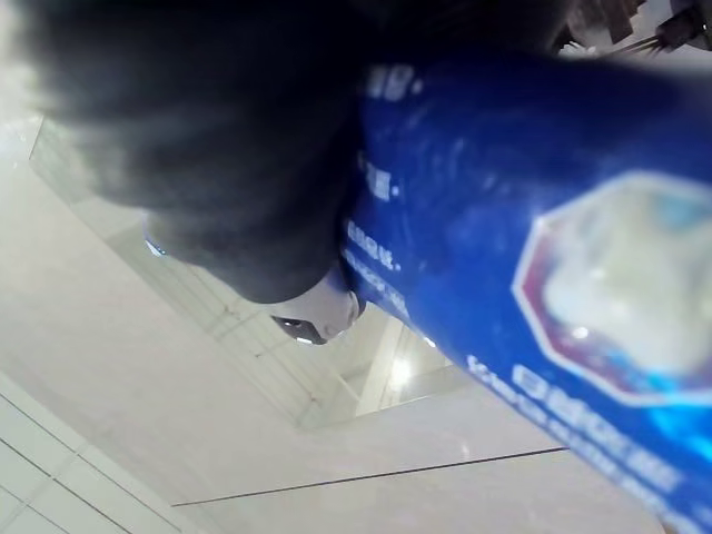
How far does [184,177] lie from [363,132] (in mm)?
36

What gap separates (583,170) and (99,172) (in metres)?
0.082

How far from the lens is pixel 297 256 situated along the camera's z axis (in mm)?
82

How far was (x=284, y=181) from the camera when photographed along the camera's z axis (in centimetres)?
6.4

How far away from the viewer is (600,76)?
0.139ft

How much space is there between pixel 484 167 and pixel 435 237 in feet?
0.054

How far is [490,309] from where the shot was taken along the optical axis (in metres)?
0.061

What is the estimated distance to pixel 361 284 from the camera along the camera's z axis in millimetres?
94

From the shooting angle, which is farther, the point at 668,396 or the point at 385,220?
the point at 385,220

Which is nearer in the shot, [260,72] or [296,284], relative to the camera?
[260,72]

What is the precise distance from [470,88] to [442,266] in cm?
3.1

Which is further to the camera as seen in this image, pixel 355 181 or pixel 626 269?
pixel 355 181

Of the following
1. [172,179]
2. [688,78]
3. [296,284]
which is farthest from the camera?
[296,284]

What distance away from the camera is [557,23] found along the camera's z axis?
6.1cm

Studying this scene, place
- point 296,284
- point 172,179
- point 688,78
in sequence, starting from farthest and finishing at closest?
point 296,284 → point 172,179 → point 688,78

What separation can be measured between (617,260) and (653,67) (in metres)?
0.024

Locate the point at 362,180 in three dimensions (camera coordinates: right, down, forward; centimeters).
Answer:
(0.3, -2.2, 7.3)

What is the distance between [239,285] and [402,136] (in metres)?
0.055

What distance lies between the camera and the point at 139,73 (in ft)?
0.164

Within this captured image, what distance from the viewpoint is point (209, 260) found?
0.266 ft

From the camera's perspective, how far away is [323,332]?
0.105 metres

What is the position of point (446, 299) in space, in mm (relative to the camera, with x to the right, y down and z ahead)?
(21, 4, 70)

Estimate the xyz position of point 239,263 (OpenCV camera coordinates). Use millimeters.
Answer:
(-26, -4, 81)
